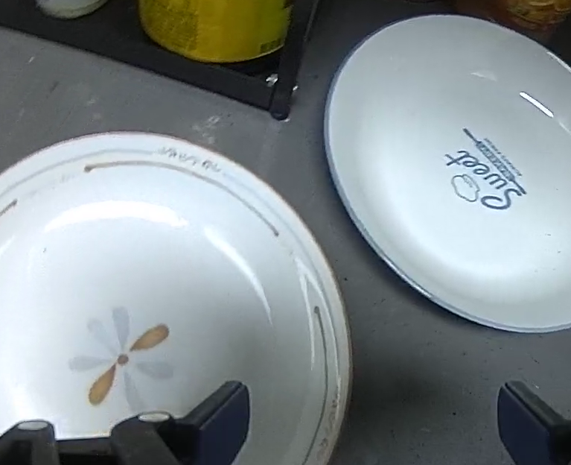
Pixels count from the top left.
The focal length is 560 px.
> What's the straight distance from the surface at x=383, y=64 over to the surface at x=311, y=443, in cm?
Around 20.5 centimetres
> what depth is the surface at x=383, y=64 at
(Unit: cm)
Around 30.1 centimetres
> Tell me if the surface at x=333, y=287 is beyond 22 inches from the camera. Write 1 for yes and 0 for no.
0
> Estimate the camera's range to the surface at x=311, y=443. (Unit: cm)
Around 21.8 centimetres
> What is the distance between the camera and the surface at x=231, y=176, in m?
Around 0.256 metres
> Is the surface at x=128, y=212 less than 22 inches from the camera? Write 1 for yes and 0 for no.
1
